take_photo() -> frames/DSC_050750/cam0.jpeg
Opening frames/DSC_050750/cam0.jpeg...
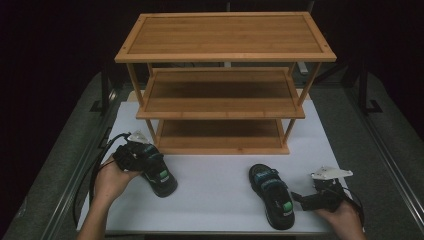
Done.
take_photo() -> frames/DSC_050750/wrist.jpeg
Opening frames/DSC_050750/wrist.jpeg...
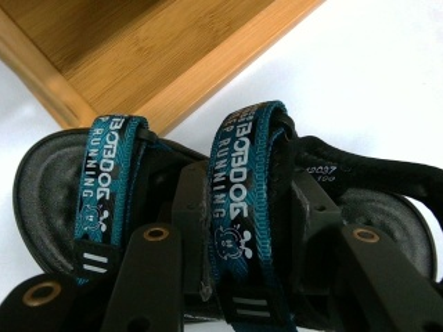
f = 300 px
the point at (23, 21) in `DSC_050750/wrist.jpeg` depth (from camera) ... 19 centimetres
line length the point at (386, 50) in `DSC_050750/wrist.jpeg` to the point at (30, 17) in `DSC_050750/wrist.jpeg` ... 24 centimetres
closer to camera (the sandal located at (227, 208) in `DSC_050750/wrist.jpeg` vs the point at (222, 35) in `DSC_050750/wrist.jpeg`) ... The sandal located at (227, 208) in `DSC_050750/wrist.jpeg`
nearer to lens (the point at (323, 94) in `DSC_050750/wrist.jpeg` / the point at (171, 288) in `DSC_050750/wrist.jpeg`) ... The point at (171, 288) in `DSC_050750/wrist.jpeg`
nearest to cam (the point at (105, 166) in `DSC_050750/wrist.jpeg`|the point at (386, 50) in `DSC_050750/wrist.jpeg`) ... The point at (105, 166) in `DSC_050750/wrist.jpeg`
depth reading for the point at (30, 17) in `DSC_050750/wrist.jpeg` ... 20 centimetres
